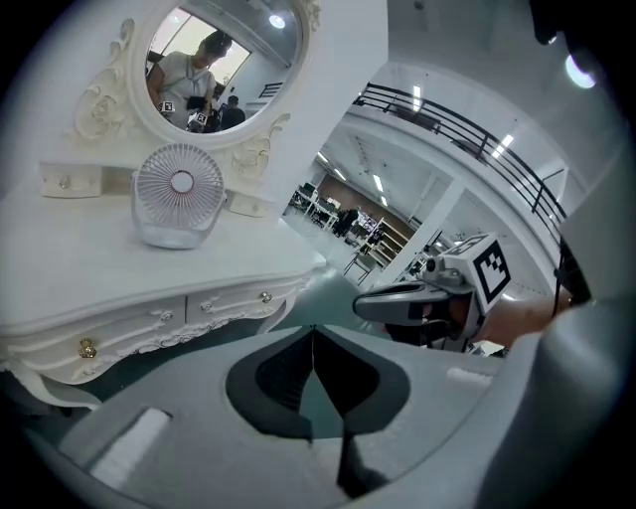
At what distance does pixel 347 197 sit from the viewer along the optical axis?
5.08 meters

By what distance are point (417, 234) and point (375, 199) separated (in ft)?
10.47

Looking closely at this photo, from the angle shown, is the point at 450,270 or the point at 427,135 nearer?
the point at 450,270

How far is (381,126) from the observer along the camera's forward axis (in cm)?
218.8

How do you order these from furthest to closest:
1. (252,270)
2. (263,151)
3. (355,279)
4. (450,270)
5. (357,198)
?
(357,198), (355,279), (263,151), (252,270), (450,270)

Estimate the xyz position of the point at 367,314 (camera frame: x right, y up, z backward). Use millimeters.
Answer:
(55, -65, -149)

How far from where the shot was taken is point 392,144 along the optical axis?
7.385ft

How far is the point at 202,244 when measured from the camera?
0.28m

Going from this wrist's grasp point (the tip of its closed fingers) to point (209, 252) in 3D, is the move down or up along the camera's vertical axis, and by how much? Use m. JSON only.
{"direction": "up", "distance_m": 0.057}

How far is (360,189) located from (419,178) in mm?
2368

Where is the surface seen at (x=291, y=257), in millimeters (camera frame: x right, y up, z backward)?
(-76, -14, -470)

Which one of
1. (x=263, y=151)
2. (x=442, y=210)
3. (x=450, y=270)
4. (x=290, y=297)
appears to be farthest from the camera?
(x=442, y=210)

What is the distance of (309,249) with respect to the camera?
2.050ft

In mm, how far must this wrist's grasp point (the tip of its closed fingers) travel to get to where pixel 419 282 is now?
151

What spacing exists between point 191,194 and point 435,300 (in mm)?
360

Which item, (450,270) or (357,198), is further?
(357,198)

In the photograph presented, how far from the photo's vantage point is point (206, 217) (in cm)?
21.9

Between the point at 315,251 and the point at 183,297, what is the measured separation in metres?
0.49

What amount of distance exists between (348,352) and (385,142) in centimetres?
339.8

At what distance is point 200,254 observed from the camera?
0.846 ft

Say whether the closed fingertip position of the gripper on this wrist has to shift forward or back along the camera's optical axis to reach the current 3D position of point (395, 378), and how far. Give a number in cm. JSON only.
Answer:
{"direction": "back", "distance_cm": 6.5}

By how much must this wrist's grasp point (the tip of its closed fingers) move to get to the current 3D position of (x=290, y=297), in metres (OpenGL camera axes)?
(-0.120, -0.145, -0.542)

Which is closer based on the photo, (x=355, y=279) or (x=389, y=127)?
(x=389, y=127)

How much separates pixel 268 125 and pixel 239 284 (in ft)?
1.82

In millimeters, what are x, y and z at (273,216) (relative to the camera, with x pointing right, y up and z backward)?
(-203, 182, -703)

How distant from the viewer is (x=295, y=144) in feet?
1.99

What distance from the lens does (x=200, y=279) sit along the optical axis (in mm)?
216
